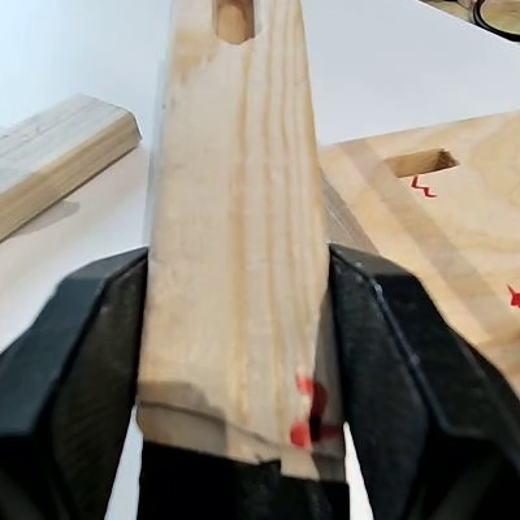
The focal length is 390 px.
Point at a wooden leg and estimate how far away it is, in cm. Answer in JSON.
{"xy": [233, 116], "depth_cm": 10.8}
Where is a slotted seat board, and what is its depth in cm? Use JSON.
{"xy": [473, 222], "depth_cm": 16.6}
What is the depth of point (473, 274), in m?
0.15
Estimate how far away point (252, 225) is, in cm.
9.2
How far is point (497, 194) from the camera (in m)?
0.18
